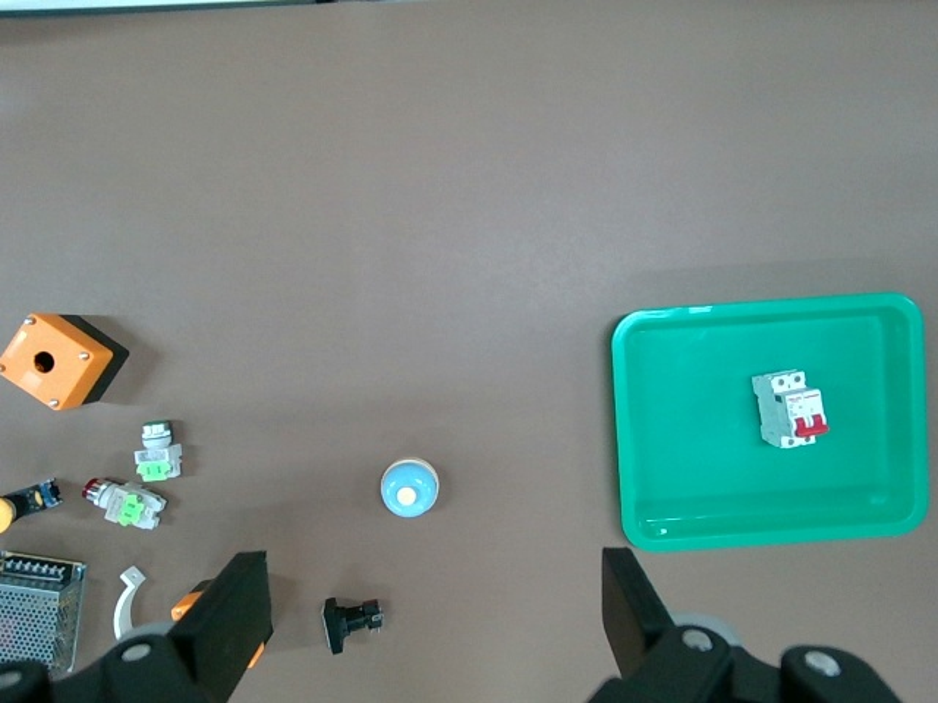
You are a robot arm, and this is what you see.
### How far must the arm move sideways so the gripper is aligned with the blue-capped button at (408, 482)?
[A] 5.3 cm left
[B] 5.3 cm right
A

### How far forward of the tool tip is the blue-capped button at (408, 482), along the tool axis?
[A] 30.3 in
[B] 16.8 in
B

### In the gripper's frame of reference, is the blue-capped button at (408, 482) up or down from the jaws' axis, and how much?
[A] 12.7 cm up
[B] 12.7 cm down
B

